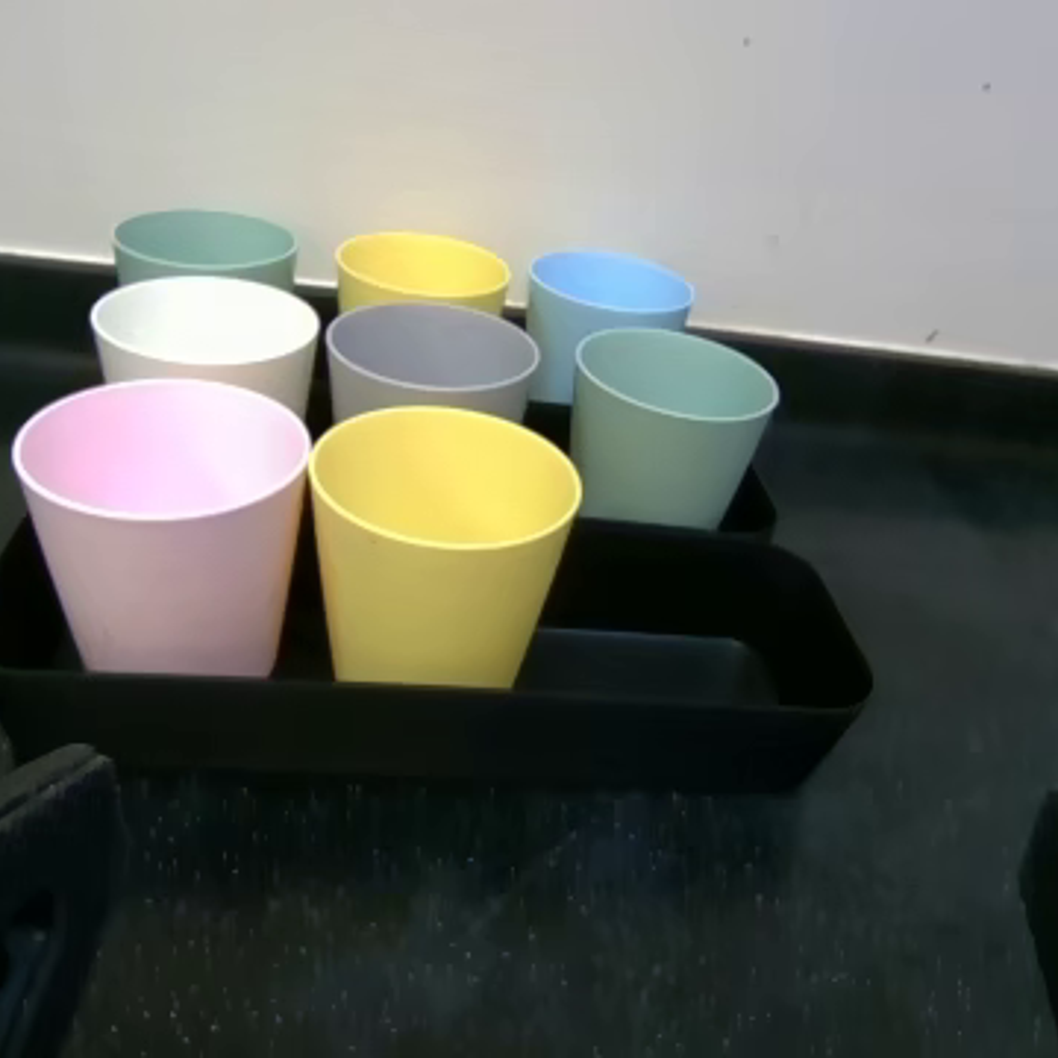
Scanning the picture left to right like English text, which would you reach first, the pink cup @ column 163, row 459 or the yellow cup @ column 448, row 489?

The pink cup

If one person said the yellow cup @ column 448, row 489 is left of the pink cup @ column 163, row 459 and another said the pink cup @ column 163, row 459 is left of the yellow cup @ column 448, row 489, which claim would be right, the first claim or the second claim?

The second claim

